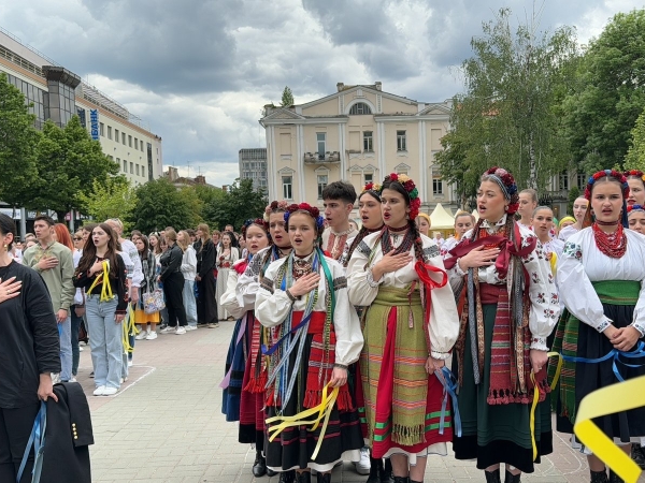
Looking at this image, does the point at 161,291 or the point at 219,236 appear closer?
the point at 161,291

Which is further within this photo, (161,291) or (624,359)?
(161,291)

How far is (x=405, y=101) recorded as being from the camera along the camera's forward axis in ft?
181

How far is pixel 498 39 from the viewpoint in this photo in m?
31.2

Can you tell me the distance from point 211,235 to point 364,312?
10.9 m

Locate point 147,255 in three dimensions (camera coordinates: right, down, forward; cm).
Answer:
(-352, 29, 1216)

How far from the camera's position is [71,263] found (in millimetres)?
7313

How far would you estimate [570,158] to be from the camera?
35399 mm

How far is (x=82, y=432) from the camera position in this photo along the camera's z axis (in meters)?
3.81

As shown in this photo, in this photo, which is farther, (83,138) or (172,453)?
(83,138)

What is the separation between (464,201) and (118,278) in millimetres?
40964

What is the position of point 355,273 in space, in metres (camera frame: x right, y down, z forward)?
(0.21, 0.21, 3.89)

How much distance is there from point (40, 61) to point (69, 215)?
2206 centimetres

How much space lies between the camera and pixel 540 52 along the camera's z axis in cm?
3052

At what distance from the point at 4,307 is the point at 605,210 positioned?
12.5ft

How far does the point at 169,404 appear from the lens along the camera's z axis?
7.11m

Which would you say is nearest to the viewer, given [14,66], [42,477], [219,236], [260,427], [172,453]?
[42,477]

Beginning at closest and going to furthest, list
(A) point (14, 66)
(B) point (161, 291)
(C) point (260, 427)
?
(C) point (260, 427) → (B) point (161, 291) → (A) point (14, 66)

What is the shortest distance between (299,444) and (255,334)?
0.89m

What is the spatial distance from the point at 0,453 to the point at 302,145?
52296mm

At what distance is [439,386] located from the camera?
3.82 meters

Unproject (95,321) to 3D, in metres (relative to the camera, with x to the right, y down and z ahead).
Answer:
(-2.87, 1.01, 7.64)

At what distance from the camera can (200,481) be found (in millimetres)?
4689
